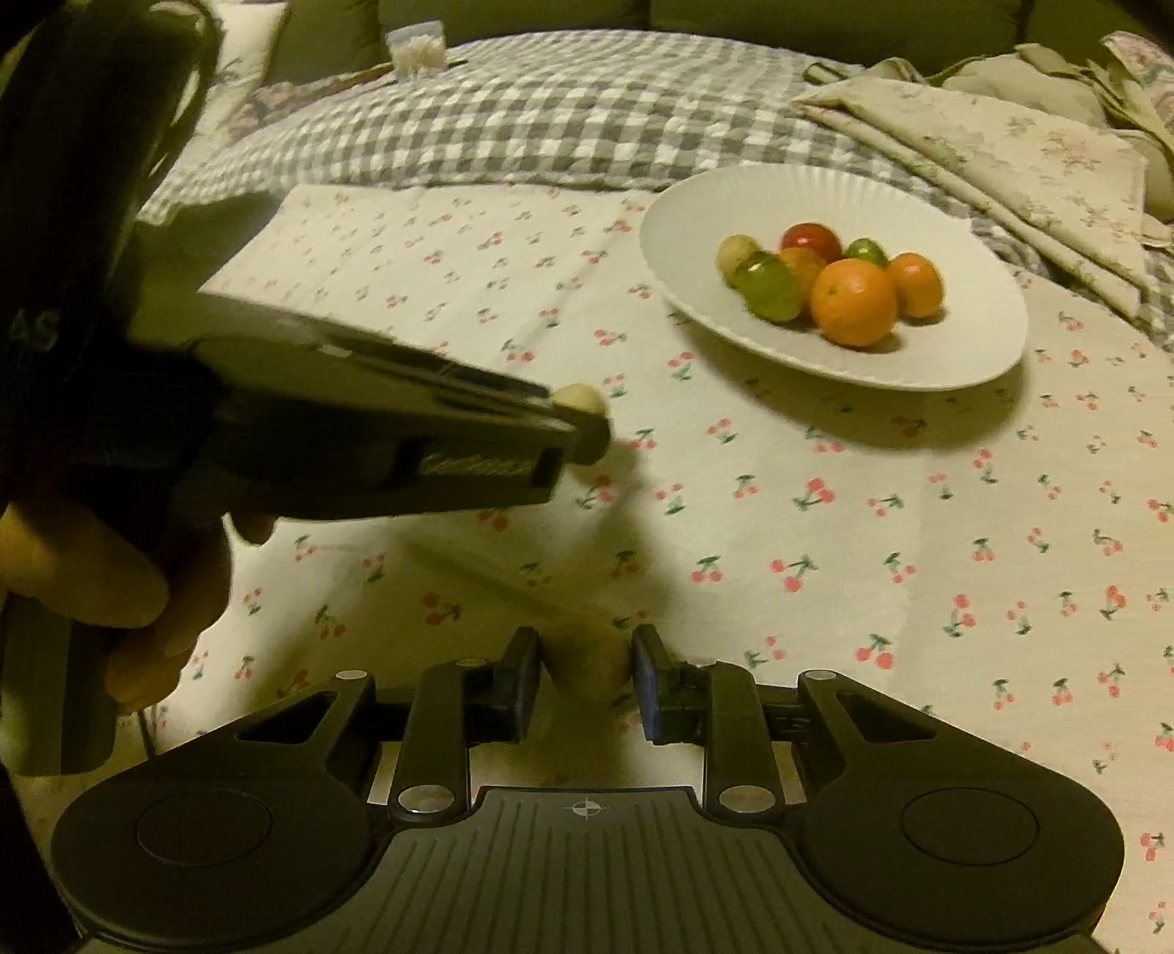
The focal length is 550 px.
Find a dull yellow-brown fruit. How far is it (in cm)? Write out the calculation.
Pixel: (585, 654)
Endpoints: (585, 618), (585, 704)
Apparent span = 704 - 618 = 86 px
Real span: about 2.1 cm
Depth = focal length * real span / apparent span = 550 * 2.1 / 86 = 13.4 cm
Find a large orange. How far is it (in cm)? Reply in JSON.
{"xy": [853, 296], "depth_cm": 20.4}
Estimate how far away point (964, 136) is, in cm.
29.6
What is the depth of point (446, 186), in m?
0.396
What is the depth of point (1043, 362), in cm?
22.1
